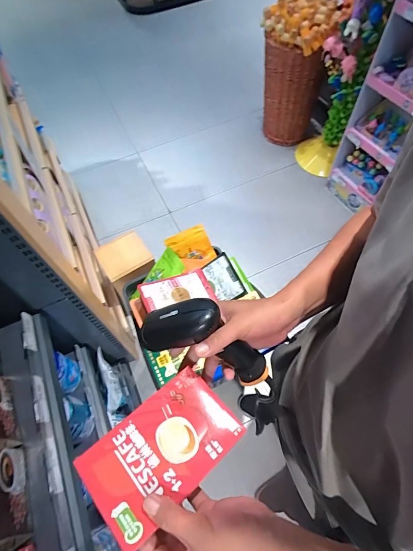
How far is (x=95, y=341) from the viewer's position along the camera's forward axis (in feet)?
3.612

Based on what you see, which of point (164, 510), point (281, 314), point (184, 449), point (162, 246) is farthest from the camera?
point (162, 246)

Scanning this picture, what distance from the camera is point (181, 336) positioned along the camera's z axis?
0.357 m

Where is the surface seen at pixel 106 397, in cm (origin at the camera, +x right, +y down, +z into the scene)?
(-34.3, 41.7, 106.6)

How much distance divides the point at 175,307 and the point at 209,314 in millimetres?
46

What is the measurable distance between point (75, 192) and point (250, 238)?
104.1 cm

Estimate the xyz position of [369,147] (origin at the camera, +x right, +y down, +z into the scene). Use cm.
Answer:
(77.9, -61.4, 149.3)

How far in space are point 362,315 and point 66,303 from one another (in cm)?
77.3

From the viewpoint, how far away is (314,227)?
1981mm

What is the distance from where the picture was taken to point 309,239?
197.5 cm

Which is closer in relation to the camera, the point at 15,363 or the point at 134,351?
the point at 15,363

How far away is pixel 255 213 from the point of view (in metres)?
1.946

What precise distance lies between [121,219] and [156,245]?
0.249 m

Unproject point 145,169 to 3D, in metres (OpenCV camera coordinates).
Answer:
(-0.377, -0.659, 1.939)

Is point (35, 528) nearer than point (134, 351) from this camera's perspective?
Yes

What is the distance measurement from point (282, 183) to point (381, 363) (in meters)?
1.846

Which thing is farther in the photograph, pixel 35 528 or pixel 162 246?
pixel 162 246

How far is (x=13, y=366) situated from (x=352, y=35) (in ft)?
5.455

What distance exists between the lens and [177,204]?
6.686 ft

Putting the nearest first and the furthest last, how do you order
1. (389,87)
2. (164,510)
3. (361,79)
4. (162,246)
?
(164,510) → (389,87) → (361,79) → (162,246)

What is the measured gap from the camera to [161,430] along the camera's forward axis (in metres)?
0.338

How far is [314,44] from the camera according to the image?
145.1 cm

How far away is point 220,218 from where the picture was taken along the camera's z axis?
1920 millimetres
